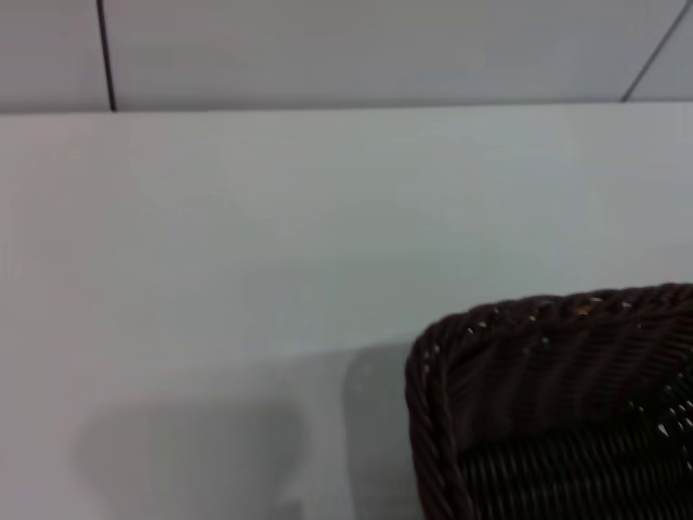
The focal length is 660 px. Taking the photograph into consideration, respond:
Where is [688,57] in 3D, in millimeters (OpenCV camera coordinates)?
(280, -165, 534)

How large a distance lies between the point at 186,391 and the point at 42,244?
128mm

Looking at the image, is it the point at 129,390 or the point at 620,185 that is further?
the point at 620,185

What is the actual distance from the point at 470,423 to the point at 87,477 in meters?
0.19

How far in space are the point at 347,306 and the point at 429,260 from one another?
66 millimetres

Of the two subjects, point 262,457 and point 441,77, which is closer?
point 262,457

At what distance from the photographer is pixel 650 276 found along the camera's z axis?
43.8cm

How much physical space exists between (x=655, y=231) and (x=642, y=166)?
6.4 cm

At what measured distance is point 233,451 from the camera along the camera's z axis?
330mm

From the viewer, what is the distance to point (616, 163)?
0.50 meters

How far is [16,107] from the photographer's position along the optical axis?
449mm

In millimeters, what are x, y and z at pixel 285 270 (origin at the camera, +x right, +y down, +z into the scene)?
(-33, 5, 399)

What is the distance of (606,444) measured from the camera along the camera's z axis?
358 millimetres

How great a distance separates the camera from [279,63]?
463 mm

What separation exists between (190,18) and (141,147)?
0.09m

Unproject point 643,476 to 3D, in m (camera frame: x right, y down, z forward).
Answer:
(0.160, 0.112, 0.351)

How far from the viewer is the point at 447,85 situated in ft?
1.67

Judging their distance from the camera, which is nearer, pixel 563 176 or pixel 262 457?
pixel 262 457

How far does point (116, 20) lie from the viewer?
1.353 ft

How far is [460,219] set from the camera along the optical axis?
1.455 ft

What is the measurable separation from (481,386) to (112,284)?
0.693ft
